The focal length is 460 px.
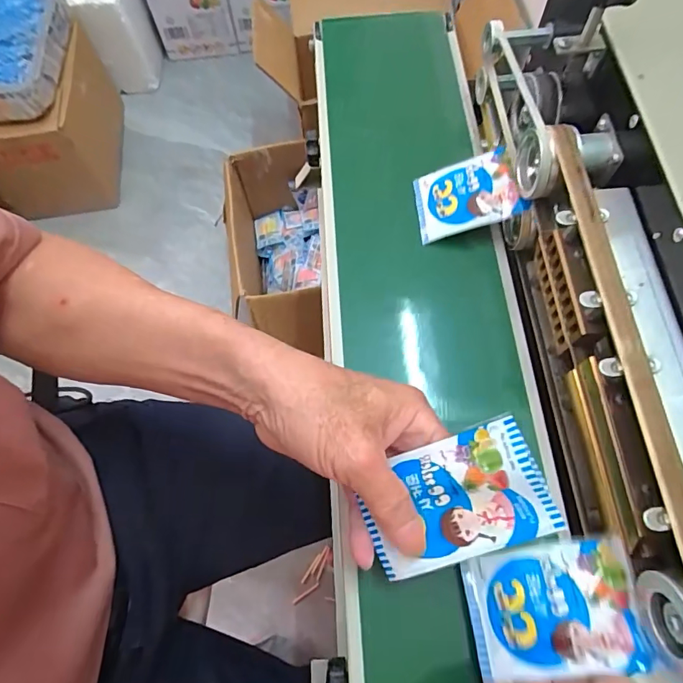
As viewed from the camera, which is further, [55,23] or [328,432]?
[55,23]

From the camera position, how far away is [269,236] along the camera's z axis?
1098 millimetres

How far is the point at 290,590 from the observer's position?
2.921 feet

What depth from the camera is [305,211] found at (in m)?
1.116

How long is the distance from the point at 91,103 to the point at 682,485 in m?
1.375

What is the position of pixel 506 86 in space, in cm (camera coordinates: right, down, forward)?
(15.3, -23.7, 42.6)

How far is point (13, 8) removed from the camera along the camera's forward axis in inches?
40.72

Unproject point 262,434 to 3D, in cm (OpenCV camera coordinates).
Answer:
(-4.7, 5.5, 27.2)

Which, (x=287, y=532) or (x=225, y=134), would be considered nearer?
(x=287, y=532)

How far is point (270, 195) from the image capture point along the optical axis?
1073 millimetres

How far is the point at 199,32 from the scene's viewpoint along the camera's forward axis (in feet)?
4.634

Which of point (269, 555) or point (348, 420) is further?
point (269, 555)

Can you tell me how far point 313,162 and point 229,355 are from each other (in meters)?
0.341

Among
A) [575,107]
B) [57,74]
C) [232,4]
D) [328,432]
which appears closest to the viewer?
[328,432]

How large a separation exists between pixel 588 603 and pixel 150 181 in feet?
4.477

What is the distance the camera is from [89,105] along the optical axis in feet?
3.731

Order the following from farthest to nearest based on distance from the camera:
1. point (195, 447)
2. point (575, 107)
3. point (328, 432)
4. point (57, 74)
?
point (57, 74)
point (195, 447)
point (575, 107)
point (328, 432)

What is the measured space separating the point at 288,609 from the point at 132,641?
0.601 metres

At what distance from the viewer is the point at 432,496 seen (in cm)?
25.5

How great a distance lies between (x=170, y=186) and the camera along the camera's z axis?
1279 millimetres

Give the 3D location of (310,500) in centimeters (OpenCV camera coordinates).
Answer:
(-3.2, 16.6, 48.1)

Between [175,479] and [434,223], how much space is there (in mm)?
344

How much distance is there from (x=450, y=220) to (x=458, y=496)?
0.229 metres
